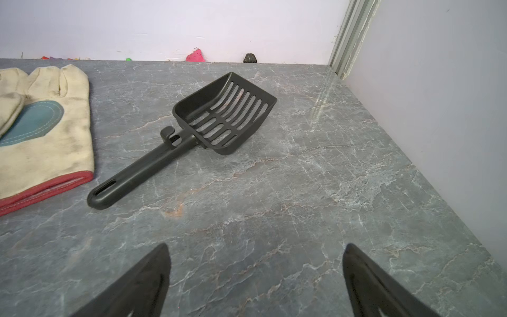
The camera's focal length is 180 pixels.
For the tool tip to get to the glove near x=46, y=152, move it 8.8 in to the left, 0.2 in up and 4.2 in forward.
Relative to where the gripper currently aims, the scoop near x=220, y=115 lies 2.0 in to the left and 0.8 in up.
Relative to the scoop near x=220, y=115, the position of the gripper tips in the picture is lower.
